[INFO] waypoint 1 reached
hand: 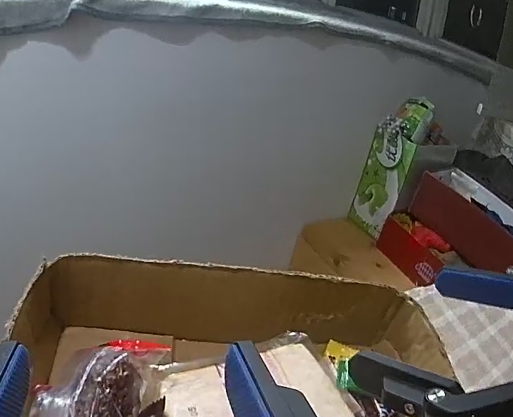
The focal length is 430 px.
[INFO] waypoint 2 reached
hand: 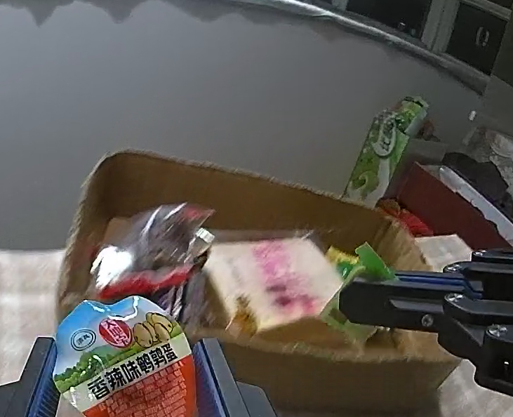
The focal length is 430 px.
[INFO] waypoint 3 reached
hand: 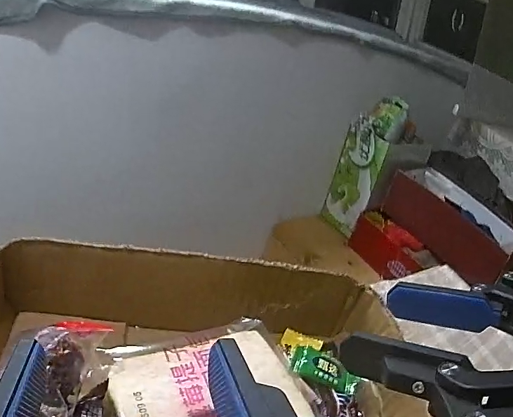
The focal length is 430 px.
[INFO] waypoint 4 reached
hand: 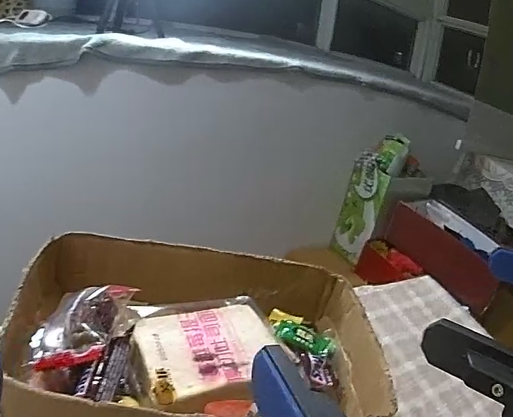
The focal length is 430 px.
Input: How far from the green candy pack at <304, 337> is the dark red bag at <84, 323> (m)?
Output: The 3D distance between the dark red bag at <84, 323> and the green candy pack at <304, 337> comes to 0.180 m.
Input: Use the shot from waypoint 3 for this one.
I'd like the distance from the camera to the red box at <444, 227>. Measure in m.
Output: In camera coordinates, the red box at <444, 227> has a depth of 0.845 m.
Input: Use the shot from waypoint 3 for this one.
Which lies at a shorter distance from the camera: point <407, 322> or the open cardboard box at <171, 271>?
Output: From the camera's viewpoint, the closer of point <407, 322> and the open cardboard box at <171, 271> is the open cardboard box at <171, 271>.
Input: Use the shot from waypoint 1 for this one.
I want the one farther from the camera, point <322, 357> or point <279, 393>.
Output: Comparing how far point <322, 357> and point <279, 393> are from the camera, the farther is point <322, 357>.
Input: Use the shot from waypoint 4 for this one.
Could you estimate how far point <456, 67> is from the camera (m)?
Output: The depth of point <456, 67> is 2.112 m.
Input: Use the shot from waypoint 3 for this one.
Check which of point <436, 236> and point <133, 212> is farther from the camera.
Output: Comparing how far point <436, 236> and point <133, 212> are from the camera, the farther is point <436, 236>.
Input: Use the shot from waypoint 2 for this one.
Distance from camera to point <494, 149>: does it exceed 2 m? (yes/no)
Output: no
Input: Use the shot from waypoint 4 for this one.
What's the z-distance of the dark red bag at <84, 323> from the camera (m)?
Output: Seen from the camera, the dark red bag at <84, 323> lies at a depth of 0.239 m.
